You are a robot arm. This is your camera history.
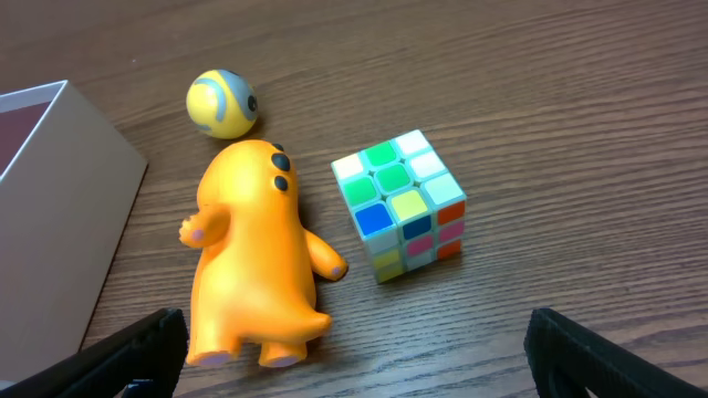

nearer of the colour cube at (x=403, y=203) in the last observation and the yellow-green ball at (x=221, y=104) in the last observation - The colour cube
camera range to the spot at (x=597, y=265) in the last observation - 197 mm
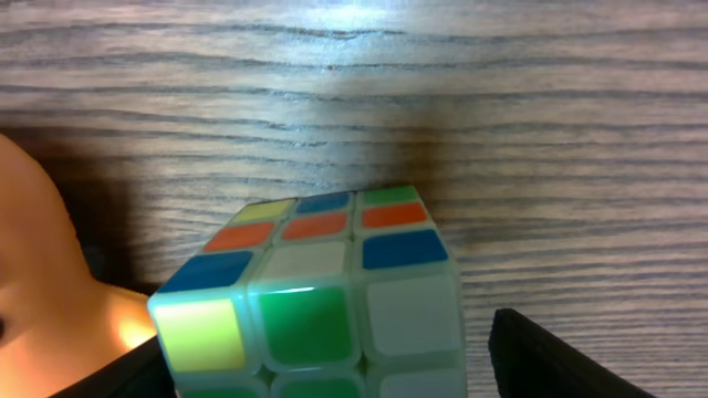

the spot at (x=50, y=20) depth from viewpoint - 103 mm
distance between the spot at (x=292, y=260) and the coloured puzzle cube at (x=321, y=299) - 12 mm
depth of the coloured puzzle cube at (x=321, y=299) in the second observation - 60 mm
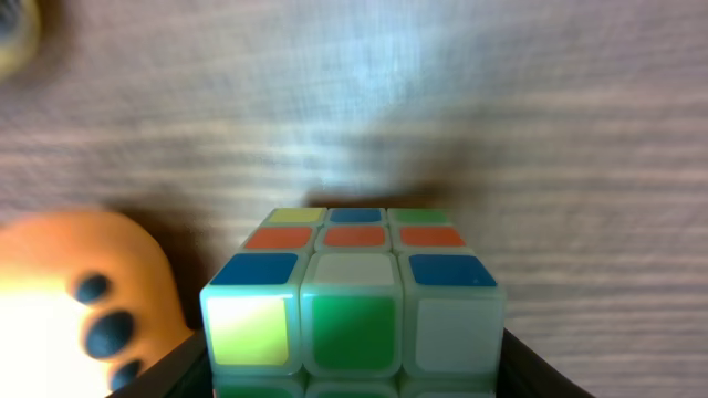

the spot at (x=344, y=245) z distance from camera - 82 mm
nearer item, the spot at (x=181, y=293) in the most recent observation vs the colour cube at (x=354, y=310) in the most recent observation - The colour cube at (x=354, y=310) in the most recent observation
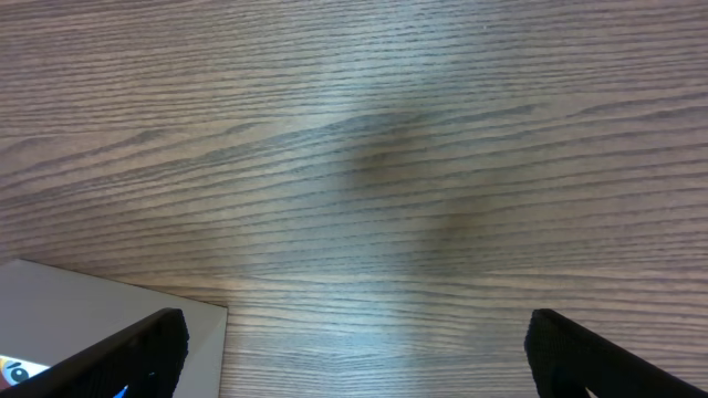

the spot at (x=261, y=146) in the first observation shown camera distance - 224 mm
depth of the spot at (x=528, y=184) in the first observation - 236 mm
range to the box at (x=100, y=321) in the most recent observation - 248 mm
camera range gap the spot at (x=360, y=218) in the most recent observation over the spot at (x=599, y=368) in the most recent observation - 196 mm
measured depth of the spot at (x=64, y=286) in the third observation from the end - 93 mm
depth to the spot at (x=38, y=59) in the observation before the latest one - 141 mm
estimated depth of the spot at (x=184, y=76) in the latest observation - 250 mm
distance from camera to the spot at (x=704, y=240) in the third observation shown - 128 mm
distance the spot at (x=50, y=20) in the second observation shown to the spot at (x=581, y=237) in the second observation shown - 174 mm
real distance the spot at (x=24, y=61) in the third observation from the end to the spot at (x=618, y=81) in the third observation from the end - 175 mm
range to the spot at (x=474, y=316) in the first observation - 194 mm
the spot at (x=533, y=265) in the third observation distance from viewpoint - 137 mm
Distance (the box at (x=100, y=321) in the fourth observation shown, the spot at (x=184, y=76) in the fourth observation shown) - 181 mm
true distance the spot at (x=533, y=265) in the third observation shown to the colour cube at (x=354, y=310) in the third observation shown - 101 mm
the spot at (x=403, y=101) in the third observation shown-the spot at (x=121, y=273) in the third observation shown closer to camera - The spot at (x=121, y=273) in the third observation shown
